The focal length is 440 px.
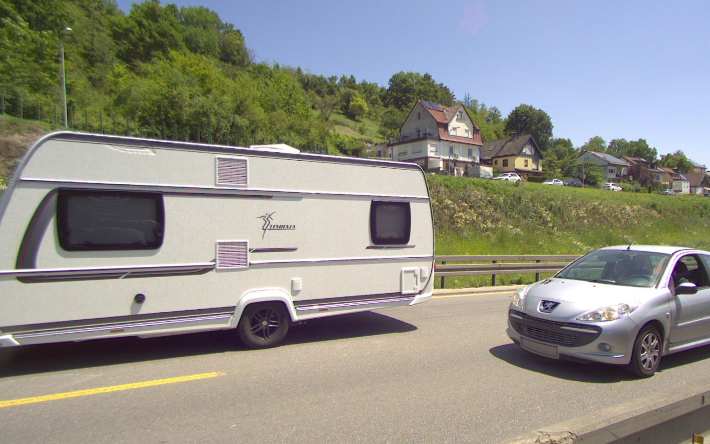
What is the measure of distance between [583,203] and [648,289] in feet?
138

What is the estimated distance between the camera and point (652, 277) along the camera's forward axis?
556 cm

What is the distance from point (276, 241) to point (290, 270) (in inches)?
16.3

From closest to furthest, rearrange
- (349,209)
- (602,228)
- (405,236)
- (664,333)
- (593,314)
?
(664,333) < (593,314) < (349,209) < (405,236) < (602,228)

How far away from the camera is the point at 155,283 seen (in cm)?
512

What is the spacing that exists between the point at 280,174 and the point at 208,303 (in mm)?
1808

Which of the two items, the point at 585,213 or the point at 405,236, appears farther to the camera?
the point at 585,213

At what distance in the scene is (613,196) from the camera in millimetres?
54292

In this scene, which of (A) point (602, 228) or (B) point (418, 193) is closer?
(B) point (418, 193)

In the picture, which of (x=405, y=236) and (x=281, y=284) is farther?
(x=405, y=236)

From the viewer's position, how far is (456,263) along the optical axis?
7249 mm

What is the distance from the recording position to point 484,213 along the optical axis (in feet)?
97.1

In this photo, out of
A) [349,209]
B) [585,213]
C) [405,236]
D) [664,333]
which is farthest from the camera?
[585,213]

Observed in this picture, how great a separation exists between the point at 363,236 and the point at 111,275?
320cm

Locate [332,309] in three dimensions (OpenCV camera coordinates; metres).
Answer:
(-0.31, 1.19, 6.21)

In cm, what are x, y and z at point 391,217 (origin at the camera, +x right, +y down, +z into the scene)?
(56, -7, 665)

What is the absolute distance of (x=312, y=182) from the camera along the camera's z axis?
19.9 feet

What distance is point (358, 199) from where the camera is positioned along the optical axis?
6.32 metres

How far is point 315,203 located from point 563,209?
36819 mm

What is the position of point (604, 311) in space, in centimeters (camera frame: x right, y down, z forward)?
(311, 107, 530)

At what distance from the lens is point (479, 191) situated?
108 ft

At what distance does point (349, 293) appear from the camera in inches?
247

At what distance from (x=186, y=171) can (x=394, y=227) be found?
3.01 meters
